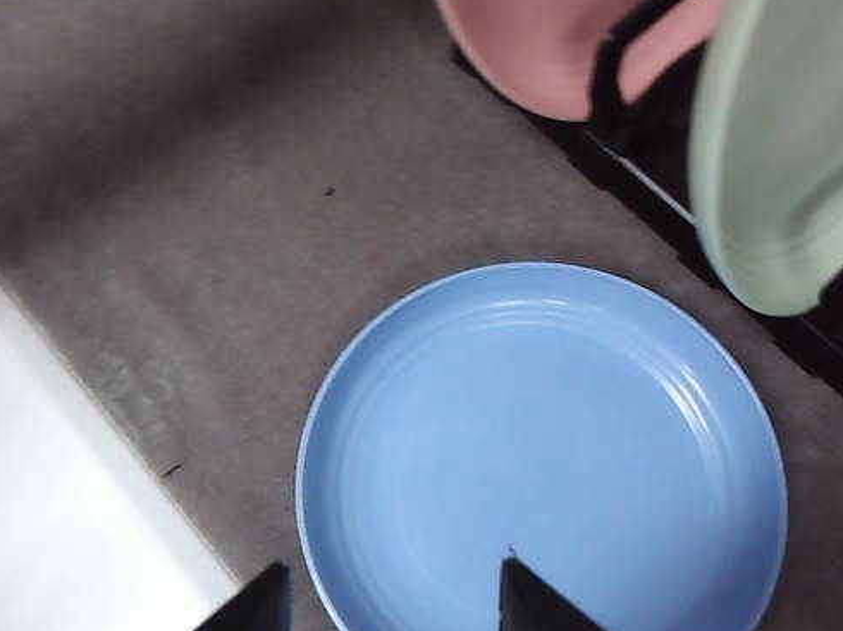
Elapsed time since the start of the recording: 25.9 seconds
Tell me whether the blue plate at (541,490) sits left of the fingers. No
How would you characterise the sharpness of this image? The image is somewhat soft, with slight blur across much of the view.
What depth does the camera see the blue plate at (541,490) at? 34.0 centimeters
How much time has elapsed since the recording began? The elapsed time is 25.9 seconds.
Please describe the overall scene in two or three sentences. A blue plate lies on a dull grey-brown surface, with the dark tips of a gripper visible at the lower edge. At the upper right, a pink plate and a pale green plate stand in a black rack. A bright white area fills the lower left corner.
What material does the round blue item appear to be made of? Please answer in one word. Plastic
